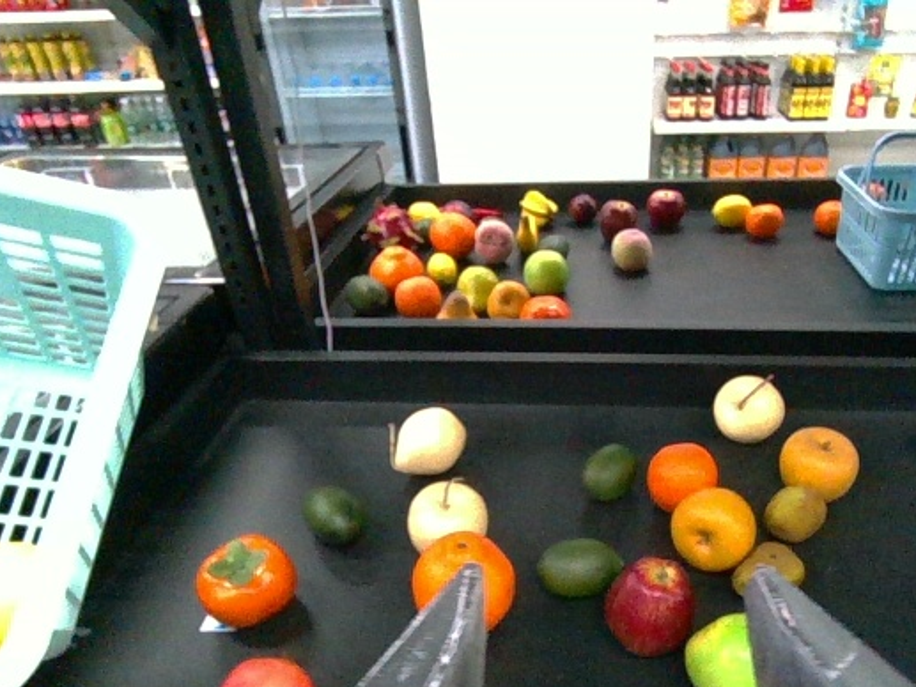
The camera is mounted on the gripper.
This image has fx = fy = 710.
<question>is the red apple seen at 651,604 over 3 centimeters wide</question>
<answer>yep</answer>
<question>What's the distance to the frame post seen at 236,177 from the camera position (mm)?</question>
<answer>877 millimeters</answer>
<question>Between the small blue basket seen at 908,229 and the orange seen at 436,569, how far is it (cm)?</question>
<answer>110.1 centimeters</answer>
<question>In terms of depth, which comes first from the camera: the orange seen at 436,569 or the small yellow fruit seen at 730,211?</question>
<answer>the orange</answer>
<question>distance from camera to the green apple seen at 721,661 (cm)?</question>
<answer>56.5 centimeters</answer>
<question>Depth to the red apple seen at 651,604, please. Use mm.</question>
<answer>612 millimeters</answer>
